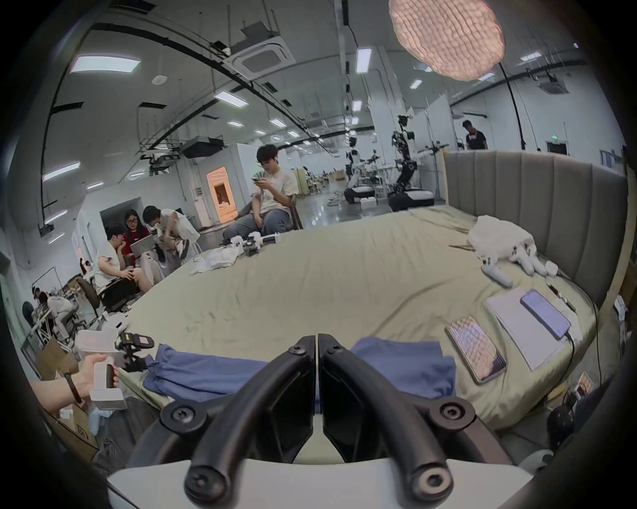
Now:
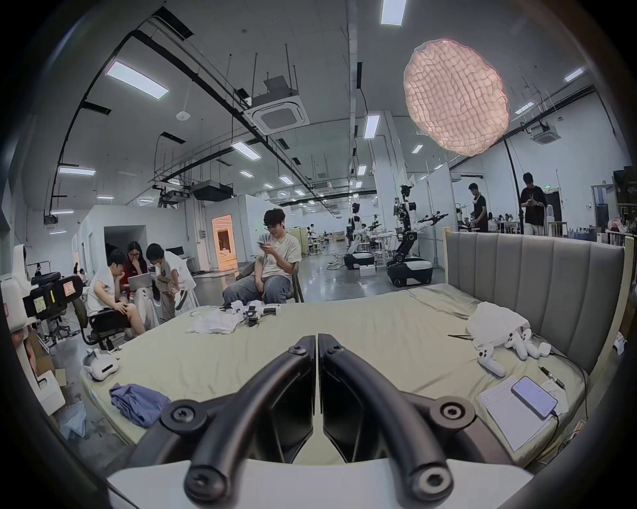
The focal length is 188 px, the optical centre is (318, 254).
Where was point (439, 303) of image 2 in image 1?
[439, 219]
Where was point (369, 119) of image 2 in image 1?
[360, 53]
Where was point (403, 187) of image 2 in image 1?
[400, 117]
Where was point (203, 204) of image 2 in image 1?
[195, 162]
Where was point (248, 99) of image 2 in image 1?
[226, 50]
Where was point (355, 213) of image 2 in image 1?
[352, 147]
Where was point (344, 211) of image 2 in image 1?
[342, 149]
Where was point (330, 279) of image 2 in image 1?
[332, 214]
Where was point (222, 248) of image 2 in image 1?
[221, 201]
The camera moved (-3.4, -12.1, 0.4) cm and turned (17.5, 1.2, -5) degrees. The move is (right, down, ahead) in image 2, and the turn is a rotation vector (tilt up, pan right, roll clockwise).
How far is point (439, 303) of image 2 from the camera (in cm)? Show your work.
Match in image 1: (439, 219)
Lens distortion: too large to triangulate
Depth ≈ 84.9 cm
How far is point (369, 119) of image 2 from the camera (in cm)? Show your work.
Match in image 1: (360, 53)
Lens distortion: too large to triangulate
Depth ≈ 345.2 cm
